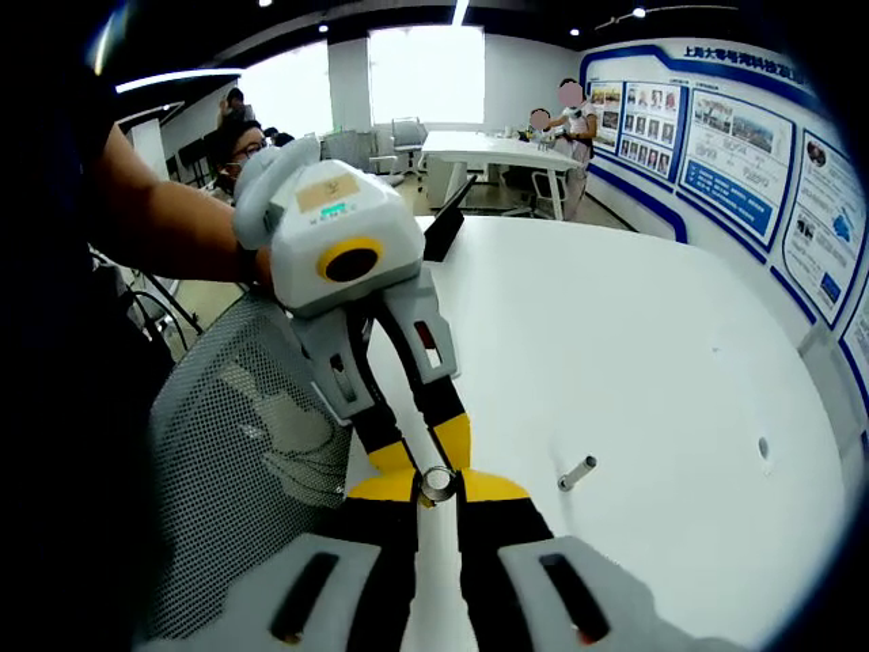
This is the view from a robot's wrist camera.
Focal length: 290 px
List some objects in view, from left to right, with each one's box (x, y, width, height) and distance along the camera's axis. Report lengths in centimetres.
1. gray office chair: [322, 130, 81, 56]; 241.8 cm
2. gray office chair: [391, 118, 37, 56]; 355.5 cm
3. silver metal bolt: [421, 466, 37, 37]; 11.1 cm
4. white table: [422, 132, 156, 89]; 170.5 cm
5. gray office chair: [502, 171, 64, 49]; 209.8 cm
6. silver metal bolt: [558, 455, 39, 37]; 21.6 cm

